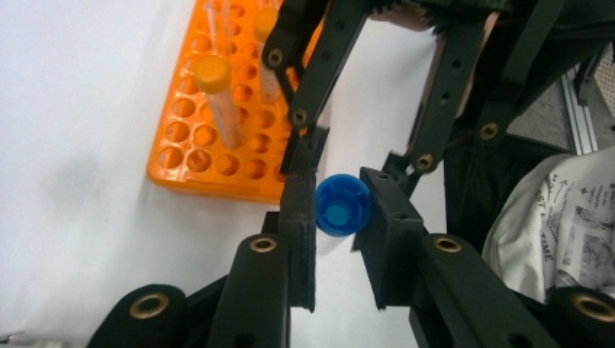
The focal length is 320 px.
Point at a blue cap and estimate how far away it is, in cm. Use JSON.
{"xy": [343, 192], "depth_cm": 9.5}
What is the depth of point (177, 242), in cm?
27.3
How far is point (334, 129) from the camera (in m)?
0.320
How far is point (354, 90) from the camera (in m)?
0.338
